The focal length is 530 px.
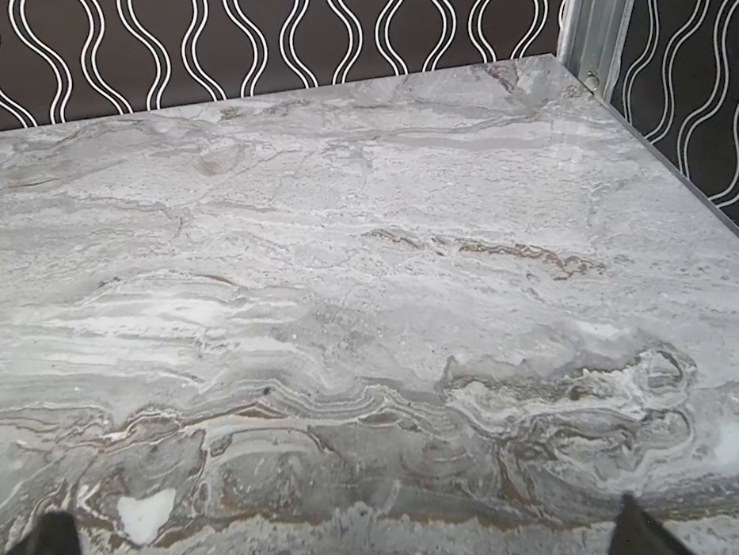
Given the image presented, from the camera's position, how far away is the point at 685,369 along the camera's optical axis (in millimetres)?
232

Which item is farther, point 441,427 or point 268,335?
point 268,335

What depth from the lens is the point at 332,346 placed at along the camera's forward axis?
246 mm

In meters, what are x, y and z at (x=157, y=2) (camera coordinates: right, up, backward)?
(-0.168, 0.204, -0.400)

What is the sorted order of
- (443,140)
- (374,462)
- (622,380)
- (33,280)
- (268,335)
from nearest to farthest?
(374,462) → (622,380) → (268,335) → (33,280) → (443,140)

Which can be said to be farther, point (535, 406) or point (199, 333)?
point (199, 333)

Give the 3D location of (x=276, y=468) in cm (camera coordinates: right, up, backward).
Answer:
(-3.7, -6.8, -20.8)

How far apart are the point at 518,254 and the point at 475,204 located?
0.044m

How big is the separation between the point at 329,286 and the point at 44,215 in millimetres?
194

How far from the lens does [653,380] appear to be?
8.99 inches

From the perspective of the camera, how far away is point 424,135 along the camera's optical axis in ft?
1.204

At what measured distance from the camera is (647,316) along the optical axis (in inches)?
9.86

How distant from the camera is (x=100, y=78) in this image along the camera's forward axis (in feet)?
1.405

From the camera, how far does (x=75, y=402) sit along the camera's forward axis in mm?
231

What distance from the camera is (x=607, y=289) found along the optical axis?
263mm

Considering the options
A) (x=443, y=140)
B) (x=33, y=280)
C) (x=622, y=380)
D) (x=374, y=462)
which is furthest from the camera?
(x=443, y=140)

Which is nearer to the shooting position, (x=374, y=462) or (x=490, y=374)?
(x=374, y=462)

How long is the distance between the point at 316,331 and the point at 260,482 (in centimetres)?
6.9

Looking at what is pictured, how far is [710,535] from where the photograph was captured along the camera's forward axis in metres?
0.188

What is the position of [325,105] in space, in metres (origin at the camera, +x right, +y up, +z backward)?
(-0.035, 0.126, -0.403)

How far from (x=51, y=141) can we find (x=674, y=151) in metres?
0.478

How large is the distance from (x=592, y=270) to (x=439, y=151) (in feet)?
0.419

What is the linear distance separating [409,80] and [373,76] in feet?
0.185
